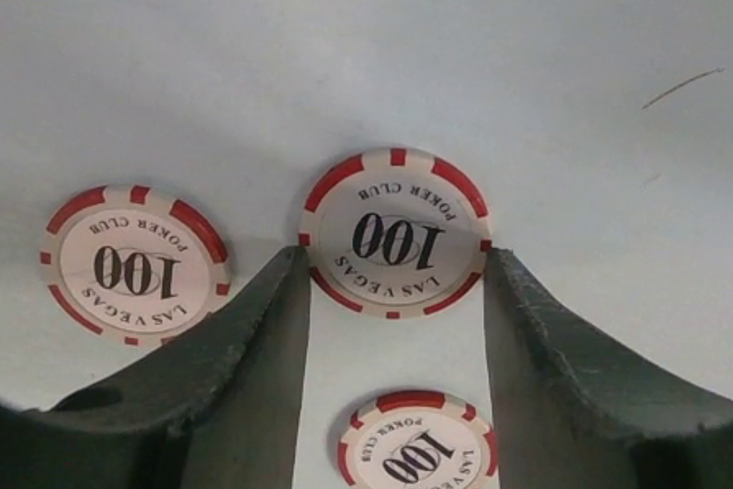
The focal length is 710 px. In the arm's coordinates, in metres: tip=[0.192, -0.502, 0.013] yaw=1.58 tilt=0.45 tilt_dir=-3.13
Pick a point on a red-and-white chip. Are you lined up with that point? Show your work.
Red-and-white chip: at (132, 258)
Where the gripper would land: (398, 257)
Offset right in the image ~ -0.058 m
Offset up in the image ~ 0.000 m
Image right, in the arm's axes = (cos(yaw), sin(yaw)) = (cos(1.58), sin(1.58)) = (-0.009, 1.000)
Image up, in the arm's axes = (-sin(yaw), cos(yaw)) = (-1.000, -0.009)
Move = offset right * image right + offset up * image up = -0.058 * (-0.009, 1.000) + 0.000 * (-1.000, -0.009) = (0.001, -0.058) m
New position = tip + move = (0.192, -0.502) + (0.001, -0.058) = (0.193, -0.560) m
Distance to move = sqrt(0.001**2 + (-0.058)**2) = 0.058 m
Lined up (within 0.02 m)? 0.058 >= 0.02, so no
